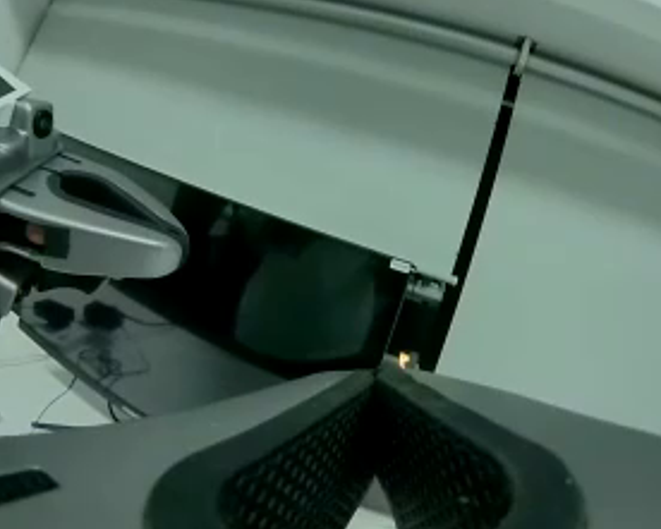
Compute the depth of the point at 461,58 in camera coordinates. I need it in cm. 78.8 cm or so.
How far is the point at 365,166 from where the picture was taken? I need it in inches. Maybe 33.7 in.
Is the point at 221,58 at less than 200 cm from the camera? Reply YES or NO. YES
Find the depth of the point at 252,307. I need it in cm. Estimated at 46.1 cm.
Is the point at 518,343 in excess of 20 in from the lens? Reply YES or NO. YES
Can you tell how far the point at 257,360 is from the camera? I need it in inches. Depth: 18.3 in.
